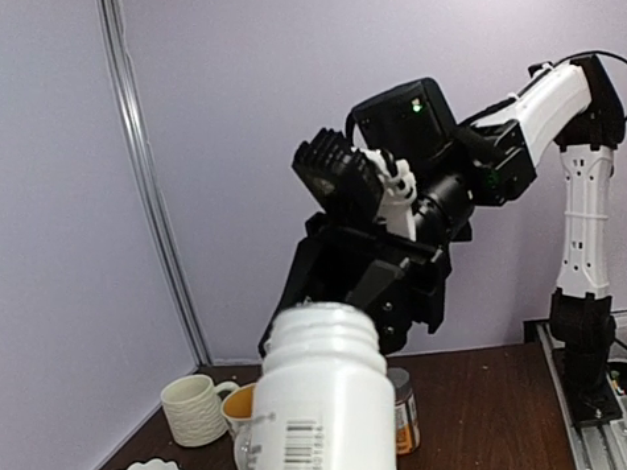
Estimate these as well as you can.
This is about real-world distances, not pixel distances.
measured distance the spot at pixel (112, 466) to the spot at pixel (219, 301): 43.5 centimeters
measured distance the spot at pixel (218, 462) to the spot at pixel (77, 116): 67.9 centimeters
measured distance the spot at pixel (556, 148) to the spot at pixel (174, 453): 80.8 centimeters
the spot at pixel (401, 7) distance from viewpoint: 69.6 centimeters
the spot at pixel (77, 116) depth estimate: 76.9 centimeters
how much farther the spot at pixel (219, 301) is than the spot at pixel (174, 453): 33.6 centimeters
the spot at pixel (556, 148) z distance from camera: 67.5 centimeters
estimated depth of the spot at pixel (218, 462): 58.1 centimeters
